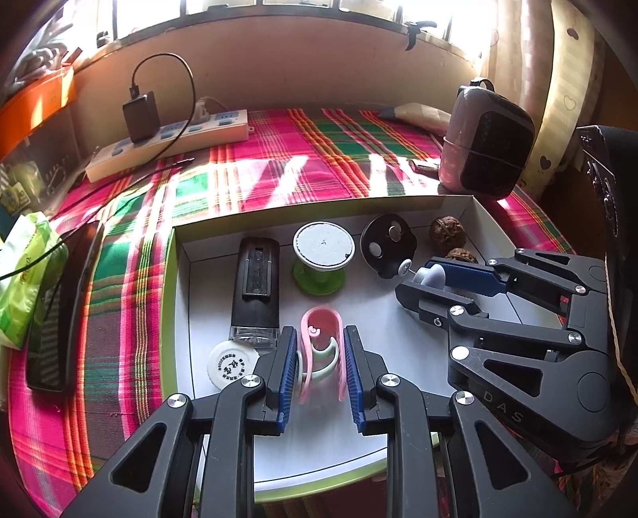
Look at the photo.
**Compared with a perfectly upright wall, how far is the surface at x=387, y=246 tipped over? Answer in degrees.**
56

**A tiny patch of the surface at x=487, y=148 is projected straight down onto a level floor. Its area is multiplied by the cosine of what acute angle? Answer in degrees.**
85

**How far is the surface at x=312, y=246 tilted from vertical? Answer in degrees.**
88

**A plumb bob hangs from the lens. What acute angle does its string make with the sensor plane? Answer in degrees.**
50

